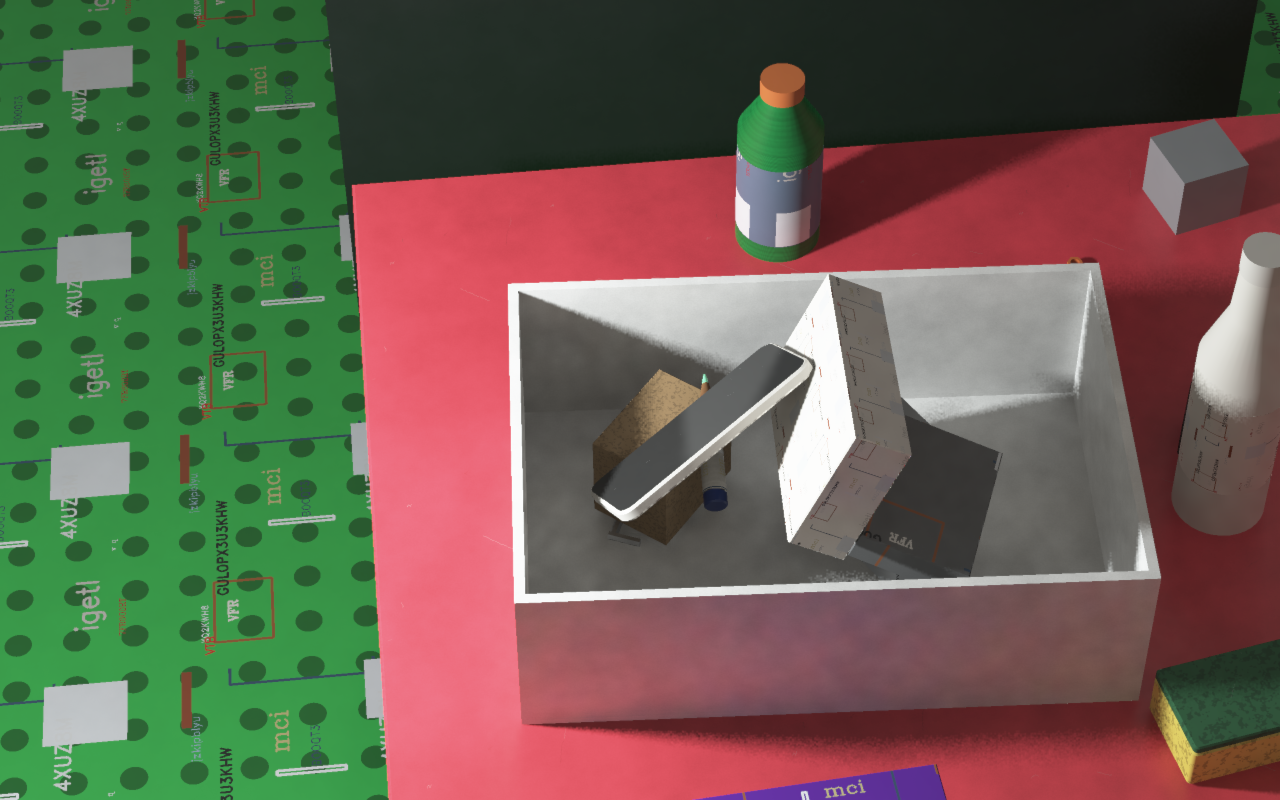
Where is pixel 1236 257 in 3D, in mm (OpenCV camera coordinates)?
(416, -99, 2174)

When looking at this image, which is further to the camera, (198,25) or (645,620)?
(198,25)

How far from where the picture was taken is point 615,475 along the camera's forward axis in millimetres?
1927

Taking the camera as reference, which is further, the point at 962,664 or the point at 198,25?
the point at 198,25

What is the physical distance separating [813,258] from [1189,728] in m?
0.481

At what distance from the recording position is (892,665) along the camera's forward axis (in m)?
1.882

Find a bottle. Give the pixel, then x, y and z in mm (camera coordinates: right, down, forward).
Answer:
(1234, 403), at (365, 2, 1914)

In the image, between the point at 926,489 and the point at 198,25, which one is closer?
the point at 926,489

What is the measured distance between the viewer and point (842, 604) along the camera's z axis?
1835 millimetres

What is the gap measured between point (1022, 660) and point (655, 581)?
0.805ft

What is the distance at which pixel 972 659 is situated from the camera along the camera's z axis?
188.1 centimetres

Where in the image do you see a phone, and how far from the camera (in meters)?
[700,431], 1.903 meters

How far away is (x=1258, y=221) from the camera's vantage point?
2197mm

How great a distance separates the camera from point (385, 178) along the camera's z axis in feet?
7.969

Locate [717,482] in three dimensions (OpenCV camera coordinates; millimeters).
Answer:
(48, 51, 1940)

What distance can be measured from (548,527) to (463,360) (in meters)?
0.162

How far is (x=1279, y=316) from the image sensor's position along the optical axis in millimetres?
1883

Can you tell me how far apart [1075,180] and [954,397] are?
0.234 metres

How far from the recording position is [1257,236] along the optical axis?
1.862 m
